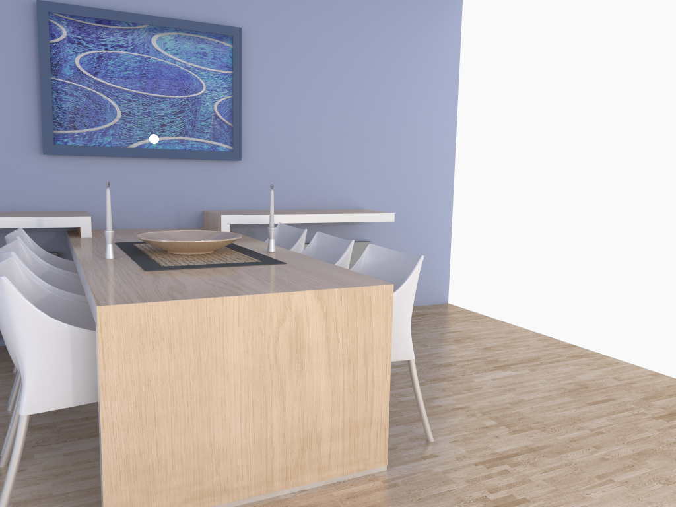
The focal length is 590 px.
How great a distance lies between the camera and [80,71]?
3.61 metres

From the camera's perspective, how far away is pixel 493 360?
3593mm

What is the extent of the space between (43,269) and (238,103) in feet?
6.25

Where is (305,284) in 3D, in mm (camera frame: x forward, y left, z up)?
(2080, 116, -111)

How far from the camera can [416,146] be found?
485 cm

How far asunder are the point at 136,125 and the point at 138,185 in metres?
0.40

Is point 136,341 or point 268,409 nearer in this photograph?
point 136,341

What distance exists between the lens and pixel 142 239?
2.67 meters

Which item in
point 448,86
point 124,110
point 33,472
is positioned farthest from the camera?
point 448,86

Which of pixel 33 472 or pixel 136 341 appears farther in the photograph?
pixel 33 472

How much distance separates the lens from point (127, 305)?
1.72 m

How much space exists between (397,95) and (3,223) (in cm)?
298

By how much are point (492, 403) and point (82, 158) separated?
2.88 metres

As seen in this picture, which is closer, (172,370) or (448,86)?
(172,370)

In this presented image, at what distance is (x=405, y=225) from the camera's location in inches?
193

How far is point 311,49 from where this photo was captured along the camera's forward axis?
433cm

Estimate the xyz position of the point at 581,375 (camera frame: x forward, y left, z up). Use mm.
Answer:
(3360, -1400, -699)

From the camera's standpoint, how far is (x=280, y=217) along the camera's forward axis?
3.91 m

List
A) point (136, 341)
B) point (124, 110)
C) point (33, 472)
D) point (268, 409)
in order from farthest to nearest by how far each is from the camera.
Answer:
point (124, 110) → point (33, 472) → point (268, 409) → point (136, 341)

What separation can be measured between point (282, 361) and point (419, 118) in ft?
10.9

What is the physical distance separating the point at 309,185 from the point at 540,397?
2.30 metres

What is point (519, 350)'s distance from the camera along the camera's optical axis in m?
3.81

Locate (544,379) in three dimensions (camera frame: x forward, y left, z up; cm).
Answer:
(328, -116, -70)
